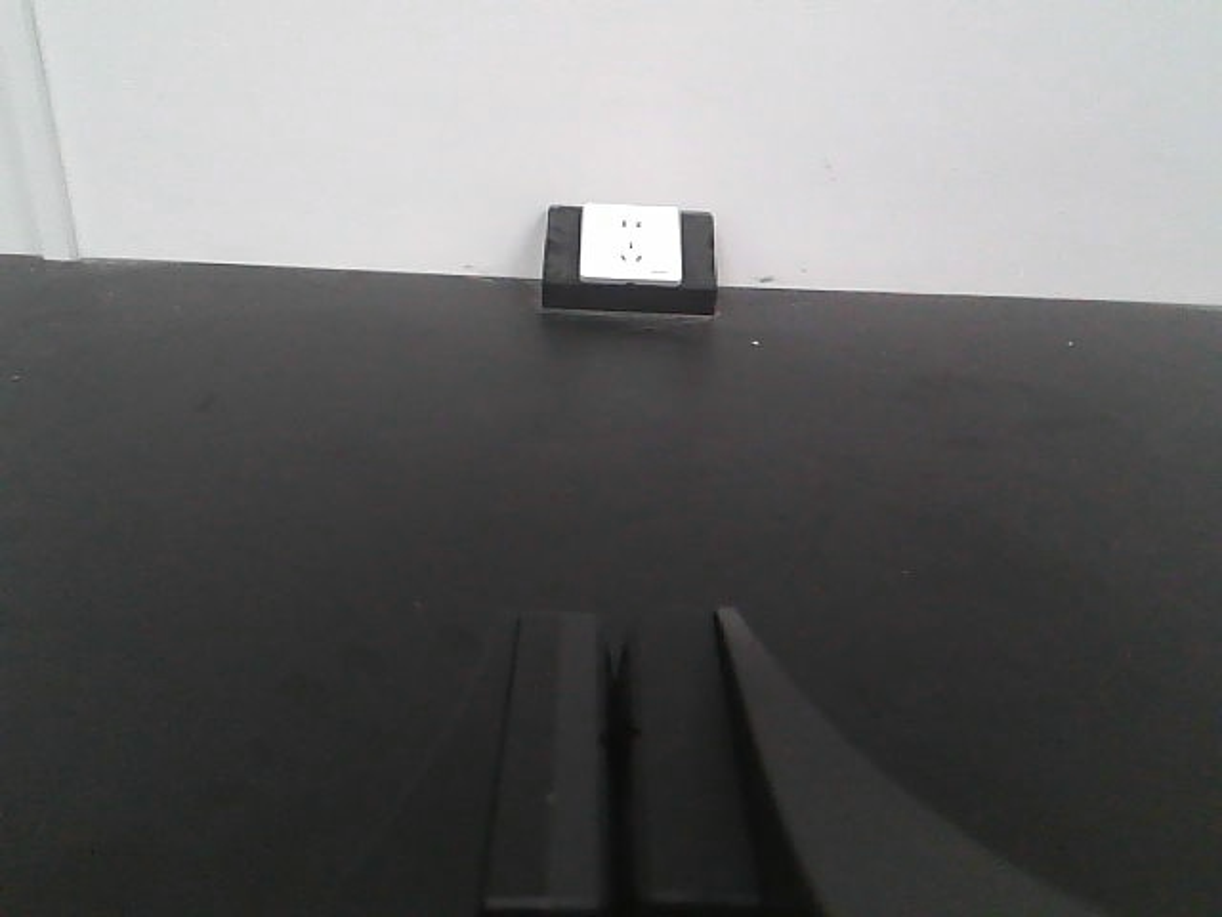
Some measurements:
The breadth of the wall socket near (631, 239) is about 8.5cm.
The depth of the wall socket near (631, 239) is 79.3cm.
